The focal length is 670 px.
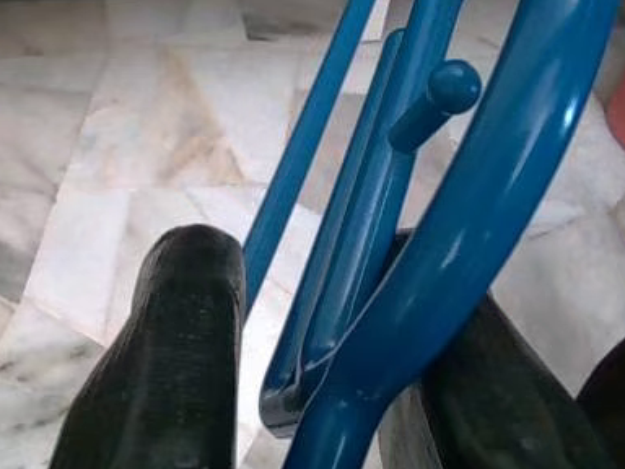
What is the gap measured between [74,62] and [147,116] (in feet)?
0.52

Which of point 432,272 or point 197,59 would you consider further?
point 197,59

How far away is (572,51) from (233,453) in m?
0.05

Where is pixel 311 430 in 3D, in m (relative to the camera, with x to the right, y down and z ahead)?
(0.000, 0.020, 0.068)

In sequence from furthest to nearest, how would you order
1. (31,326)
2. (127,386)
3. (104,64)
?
(104,64) > (31,326) > (127,386)

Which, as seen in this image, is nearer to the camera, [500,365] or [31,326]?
[500,365]

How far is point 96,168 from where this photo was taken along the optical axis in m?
0.90

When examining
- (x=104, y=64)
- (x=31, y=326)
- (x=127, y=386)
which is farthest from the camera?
(x=104, y=64)

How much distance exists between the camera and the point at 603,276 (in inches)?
35.17

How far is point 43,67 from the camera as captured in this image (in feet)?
3.19

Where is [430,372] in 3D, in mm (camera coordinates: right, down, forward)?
(12, 14, 68)

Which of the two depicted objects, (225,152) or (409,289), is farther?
(225,152)

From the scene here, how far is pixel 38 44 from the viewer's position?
990 millimetres

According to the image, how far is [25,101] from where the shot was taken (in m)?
0.94

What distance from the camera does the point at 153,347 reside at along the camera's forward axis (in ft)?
0.21

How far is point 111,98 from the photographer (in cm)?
95.4

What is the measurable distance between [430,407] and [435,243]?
0.02 meters

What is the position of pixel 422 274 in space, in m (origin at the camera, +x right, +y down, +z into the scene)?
(0.010, 0.004, 0.062)

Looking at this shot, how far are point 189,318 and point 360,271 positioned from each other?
0.03 metres

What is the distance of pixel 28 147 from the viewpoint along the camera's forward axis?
0.91 m

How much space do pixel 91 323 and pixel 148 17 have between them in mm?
518

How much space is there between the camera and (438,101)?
0.09 meters
